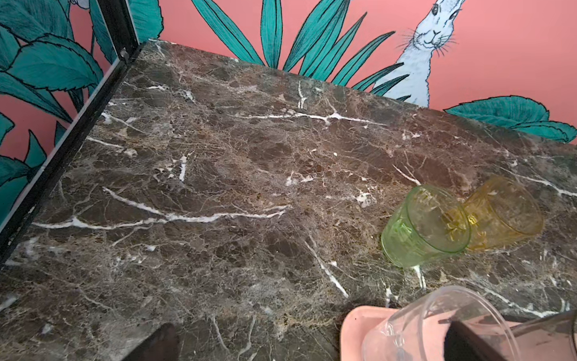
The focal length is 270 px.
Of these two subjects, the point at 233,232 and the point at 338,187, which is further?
the point at 338,187

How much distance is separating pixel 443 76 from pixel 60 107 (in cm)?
65.6

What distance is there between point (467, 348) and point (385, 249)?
0.997 feet

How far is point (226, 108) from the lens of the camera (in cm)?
46.0

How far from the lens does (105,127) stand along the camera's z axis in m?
0.40

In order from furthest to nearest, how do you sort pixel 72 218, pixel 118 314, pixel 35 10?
1. pixel 35 10
2. pixel 72 218
3. pixel 118 314

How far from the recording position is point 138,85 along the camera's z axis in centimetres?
45.3

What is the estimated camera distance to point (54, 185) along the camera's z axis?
353mm

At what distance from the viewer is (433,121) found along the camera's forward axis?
21.21 inches

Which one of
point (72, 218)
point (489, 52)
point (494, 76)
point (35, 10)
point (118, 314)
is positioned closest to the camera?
point (118, 314)

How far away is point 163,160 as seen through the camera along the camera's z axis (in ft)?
1.28

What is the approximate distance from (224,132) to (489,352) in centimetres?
41.1

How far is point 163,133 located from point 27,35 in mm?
175

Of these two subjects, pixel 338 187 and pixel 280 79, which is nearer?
pixel 338 187

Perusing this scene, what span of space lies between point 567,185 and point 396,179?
399 mm

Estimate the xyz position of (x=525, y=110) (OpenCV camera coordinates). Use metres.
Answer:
(0.524, -0.144, 0.558)

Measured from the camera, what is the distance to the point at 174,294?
308 millimetres

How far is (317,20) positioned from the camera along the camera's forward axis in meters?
0.47

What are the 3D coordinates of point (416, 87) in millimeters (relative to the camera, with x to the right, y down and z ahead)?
(267, -181, 545)

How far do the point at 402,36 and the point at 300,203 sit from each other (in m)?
0.34

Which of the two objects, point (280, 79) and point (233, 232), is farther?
point (280, 79)

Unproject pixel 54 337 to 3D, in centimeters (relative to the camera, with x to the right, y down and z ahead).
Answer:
(-22.0, 13.9, 27.4)

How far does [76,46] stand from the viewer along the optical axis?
0.43 meters
